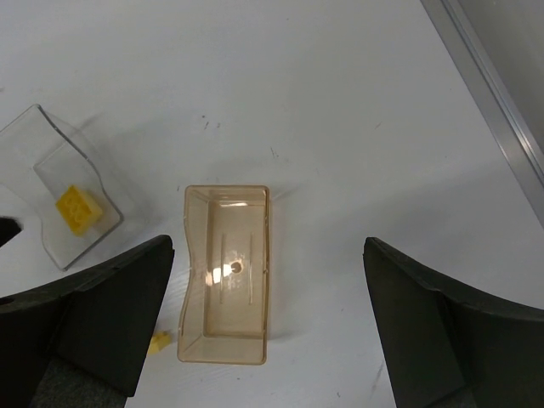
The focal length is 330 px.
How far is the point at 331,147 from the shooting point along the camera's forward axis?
1.240 ft

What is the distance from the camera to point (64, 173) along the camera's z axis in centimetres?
39.4

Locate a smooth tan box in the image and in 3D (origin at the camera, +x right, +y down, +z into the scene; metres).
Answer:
(195,280), at (-0.089, 0.084, 0.355)

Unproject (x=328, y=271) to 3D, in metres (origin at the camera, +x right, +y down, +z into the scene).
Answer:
(0.053, 0.075, 0.360)

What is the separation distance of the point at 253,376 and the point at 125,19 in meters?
0.452

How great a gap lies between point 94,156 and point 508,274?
48.2 centimetres

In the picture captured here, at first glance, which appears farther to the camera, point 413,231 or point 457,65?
point 457,65

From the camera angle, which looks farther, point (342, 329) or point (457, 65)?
point (457, 65)

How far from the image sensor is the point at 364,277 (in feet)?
1.170

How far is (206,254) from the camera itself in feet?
1.214

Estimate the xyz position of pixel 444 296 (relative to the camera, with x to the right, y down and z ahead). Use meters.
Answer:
(0.040, 0.023, 0.081)

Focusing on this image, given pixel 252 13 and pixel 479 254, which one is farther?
pixel 252 13

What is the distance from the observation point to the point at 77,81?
16.12 inches

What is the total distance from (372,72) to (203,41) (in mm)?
208

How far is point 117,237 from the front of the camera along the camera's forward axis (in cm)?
38.0

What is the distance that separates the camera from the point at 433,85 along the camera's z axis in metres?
0.380

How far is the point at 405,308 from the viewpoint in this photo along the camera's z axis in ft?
0.328

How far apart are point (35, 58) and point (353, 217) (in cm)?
44.0
